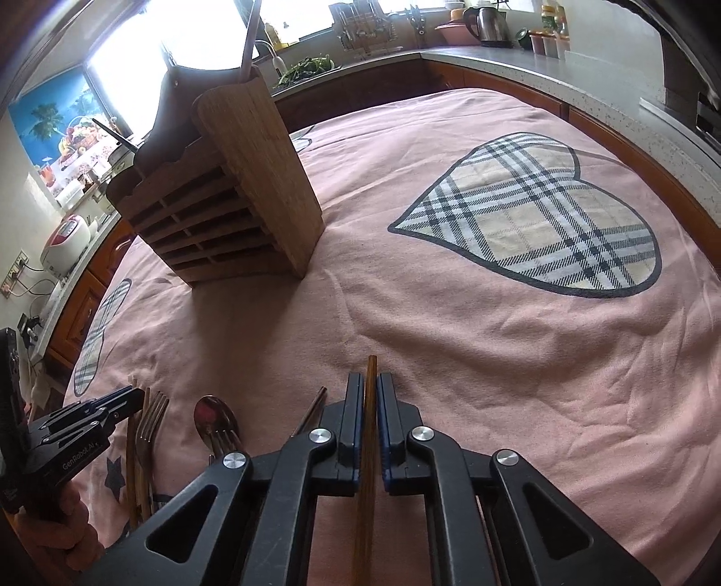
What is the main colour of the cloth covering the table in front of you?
Pink
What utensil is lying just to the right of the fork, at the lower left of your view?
Spoon
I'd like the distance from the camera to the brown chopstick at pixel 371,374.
It's 126 millimeters away.
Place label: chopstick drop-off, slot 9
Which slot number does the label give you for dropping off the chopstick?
Slot 9
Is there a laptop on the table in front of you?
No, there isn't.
